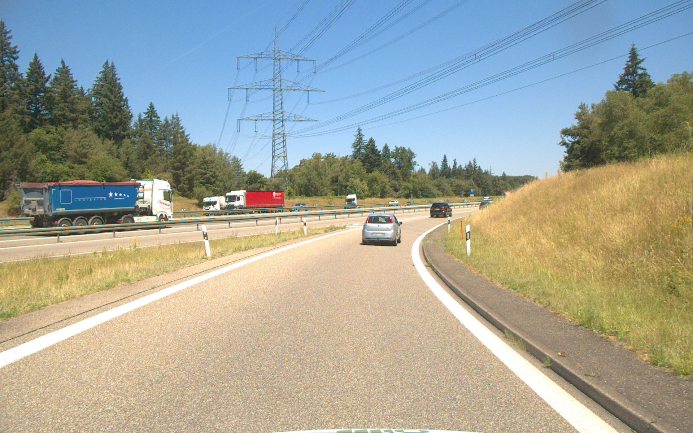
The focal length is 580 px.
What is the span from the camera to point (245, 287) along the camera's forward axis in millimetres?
12199

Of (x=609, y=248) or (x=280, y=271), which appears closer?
(x=609, y=248)

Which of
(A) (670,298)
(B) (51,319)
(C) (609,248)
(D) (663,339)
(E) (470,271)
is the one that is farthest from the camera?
(E) (470,271)

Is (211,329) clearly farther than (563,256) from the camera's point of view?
No

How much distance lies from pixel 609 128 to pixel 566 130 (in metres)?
6.83

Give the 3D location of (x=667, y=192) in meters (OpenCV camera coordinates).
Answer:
(7.93, -0.49, 14.67)

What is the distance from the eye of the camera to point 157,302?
9.84m

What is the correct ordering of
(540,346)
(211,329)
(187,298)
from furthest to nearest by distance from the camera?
1. (187,298)
2. (211,329)
3. (540,346)

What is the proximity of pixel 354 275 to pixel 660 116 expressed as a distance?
2352 inches

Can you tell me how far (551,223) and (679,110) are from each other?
5092 cm

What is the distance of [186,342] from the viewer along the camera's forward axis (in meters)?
7.00

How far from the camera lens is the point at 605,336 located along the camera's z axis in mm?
7084

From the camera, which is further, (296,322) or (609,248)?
(609,248)

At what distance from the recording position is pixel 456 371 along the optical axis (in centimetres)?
606

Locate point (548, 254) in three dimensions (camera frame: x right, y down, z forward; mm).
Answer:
(5483, 1119, 16256)

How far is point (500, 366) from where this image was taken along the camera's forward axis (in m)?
6.26

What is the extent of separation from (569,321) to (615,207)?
10764 millimetres

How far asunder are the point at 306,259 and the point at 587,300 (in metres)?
11.5

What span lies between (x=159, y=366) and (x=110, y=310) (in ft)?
11.2

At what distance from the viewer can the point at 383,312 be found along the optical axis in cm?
967

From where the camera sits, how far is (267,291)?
11759 millimetres

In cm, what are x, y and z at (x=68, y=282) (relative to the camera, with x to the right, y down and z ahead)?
(-560, 130, 1149)

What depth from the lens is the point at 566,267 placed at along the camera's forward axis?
12.5 m
